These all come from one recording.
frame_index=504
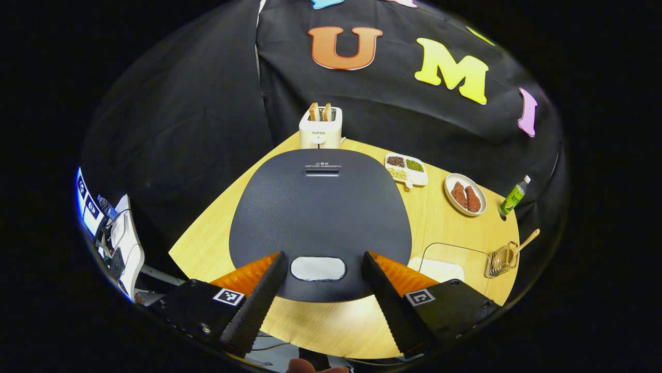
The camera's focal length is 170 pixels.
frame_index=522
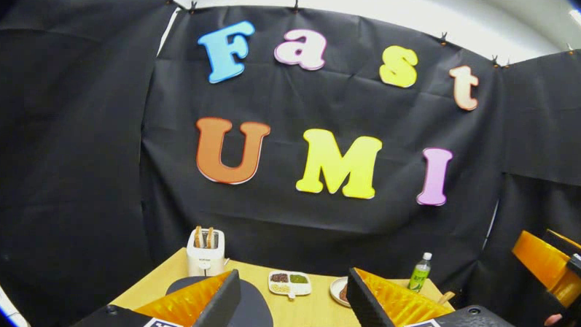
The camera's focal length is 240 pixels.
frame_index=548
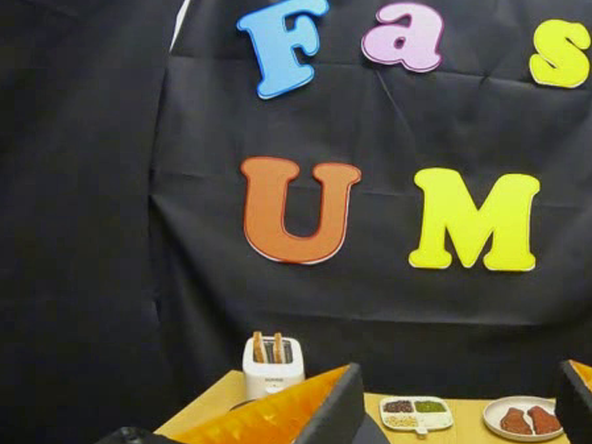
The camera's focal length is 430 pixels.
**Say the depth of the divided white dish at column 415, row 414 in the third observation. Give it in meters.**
0.774 meters

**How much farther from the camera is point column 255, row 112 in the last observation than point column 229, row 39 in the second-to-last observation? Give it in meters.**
0.209 meters

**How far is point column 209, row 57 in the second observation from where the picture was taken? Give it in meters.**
0.913 meters

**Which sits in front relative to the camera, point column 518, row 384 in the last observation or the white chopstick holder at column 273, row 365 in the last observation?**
the white chopstick holder at column 273, row 365 in the last observation

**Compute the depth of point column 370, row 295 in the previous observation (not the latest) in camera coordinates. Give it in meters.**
0.099 meters

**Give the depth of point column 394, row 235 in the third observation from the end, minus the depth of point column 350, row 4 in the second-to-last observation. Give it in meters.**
-0.764 meters

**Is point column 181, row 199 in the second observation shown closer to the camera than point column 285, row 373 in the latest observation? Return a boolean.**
false

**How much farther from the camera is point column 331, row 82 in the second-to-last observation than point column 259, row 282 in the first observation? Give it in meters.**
0.815 meters

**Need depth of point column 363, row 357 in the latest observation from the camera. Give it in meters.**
1.032 meters

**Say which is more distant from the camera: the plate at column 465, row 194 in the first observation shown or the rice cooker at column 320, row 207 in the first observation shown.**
the plate

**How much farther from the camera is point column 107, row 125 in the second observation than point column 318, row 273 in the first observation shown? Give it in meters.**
0.558 meters

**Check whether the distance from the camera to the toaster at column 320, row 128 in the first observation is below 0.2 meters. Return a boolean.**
false

